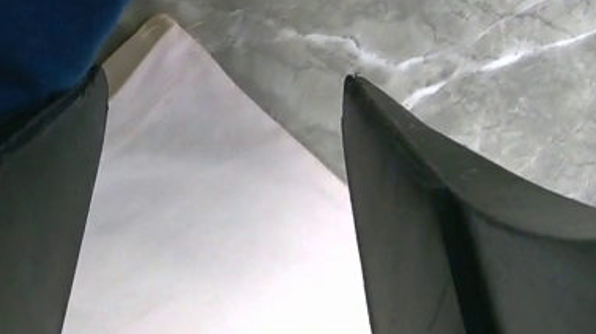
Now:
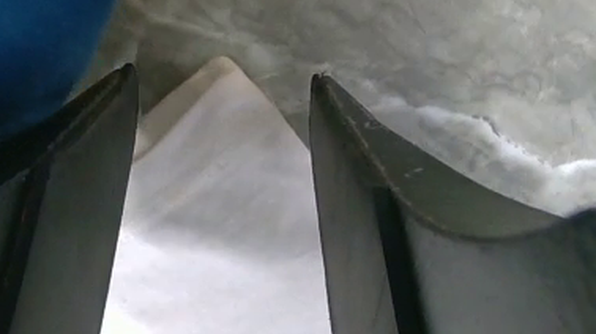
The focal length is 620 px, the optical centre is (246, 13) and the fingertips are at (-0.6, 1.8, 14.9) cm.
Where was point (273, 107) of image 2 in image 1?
[201, 48]
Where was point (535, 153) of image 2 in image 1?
[383, 58]
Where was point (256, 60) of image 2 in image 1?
[185, 13]
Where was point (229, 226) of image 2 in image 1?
[173, 145]
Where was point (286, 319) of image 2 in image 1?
[217, 208]
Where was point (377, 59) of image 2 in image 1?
[276, 2]
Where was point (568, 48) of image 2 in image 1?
out of view
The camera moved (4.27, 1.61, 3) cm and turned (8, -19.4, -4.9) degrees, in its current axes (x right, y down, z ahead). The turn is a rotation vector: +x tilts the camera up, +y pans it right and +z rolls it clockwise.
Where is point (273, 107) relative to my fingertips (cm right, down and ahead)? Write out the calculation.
Same point in image 1: (201, 48)
Lens distortion: small
With the camera's turn undone = (201, 48) rotated by (-8, 19.4, 4.9) degrees = (409, 145)
Parallax in x = 409 - 273 = 136 px
Pixels from centre = 409 - 246 = 163 px
Depth = (focal length * move right - pixels from centre * move ahead) / parallax = (620 * 4.27 - 163 * 3) / 136 = (2647.4 - 489) / 136 = 2158.4 / 136 = 15.9 cm
Right of the camera = (x - centre x) * depth / focal length = (273 - 246) * 15.9 / 620 = 0.7 cm
Down from the camera = (y - centre y) * depth / focal length = (107 - 13) * 15.9 / 620 = 2.4 cm
From the fingertips = (right, down, depth) - fingertips = (0.7, 2.4, 15.9) - (-0.6, 1.8, 14.9) = (1.3, 0.6, 1.0) cm
If I closed now, would that point be between the fingertips? maybe
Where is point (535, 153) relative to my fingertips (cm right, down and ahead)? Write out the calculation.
Same point in image 1: (383, 58)
Lens distortion: small
With the camera's turn undone = (383, 58) rotated by (-8, 19.4, 4.9) degrees = (628, 185)
Parallax in x = 628 - 535 = 93 px
Pixels from centre = 628 - 246 = 382 px
Depth = (focal length * move right - pixels from centre * move ahead) / parallax = (620 * 4.27 - 382 * 3) / 93 = (2647.4 - 1146) / 93 = 1501.4 / 93 = 16.1 cm
Right of the camera = (x - centre x) * depth / focal length = (535 - 246) * 16.1 / 620 = 7.5 cm
Down from the camera = (y - centre y) * depth / focal length = (153 - 13) * 16.1 / 620 = 3.6 cm
From the fingertips = (right, down, depth) - fingertips = (7.5, 3.6, 16.1) - (-0.6, 1.8, 14.9) = (8.1, 1.8, 1.2) cm
If I closed now, would that point be between the fingertips? no
